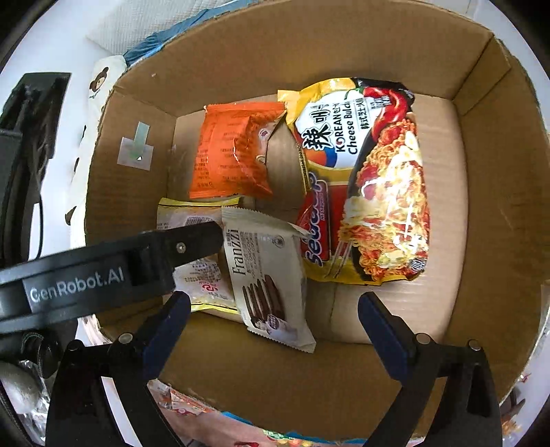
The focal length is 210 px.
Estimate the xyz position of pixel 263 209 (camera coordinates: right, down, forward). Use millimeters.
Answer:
(-9, -22, 197)

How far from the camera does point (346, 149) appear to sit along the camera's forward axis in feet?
0.451

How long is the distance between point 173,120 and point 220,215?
6.73 inches

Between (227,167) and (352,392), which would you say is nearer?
(352,392)

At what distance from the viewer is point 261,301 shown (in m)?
0.165

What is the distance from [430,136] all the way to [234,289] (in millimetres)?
231

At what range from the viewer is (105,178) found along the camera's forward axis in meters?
0.164

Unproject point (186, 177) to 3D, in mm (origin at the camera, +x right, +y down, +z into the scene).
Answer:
(-105, -66, 234)

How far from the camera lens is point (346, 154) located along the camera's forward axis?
138 mm

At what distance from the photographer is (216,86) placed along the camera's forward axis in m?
0.174

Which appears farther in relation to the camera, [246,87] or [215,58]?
[246,87]

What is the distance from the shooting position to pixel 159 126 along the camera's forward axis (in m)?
0.214

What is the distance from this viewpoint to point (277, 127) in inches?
7.42

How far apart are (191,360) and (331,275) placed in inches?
5.38

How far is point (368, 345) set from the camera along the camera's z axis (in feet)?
0.561

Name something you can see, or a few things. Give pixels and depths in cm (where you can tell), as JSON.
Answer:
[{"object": "cardboard box", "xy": [309, 45]}, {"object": "white Franzzi cookie pack", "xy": [268, 275], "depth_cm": 15.4}, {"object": "yellow-edged clear snack bag", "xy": [203, 275]}, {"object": "orange pack", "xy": [230, 151], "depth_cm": 16.4}, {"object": "yellow Korean cheese noodle pack", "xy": [371, 179], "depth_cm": 13.0}]

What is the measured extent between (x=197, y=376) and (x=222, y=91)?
0.265 m
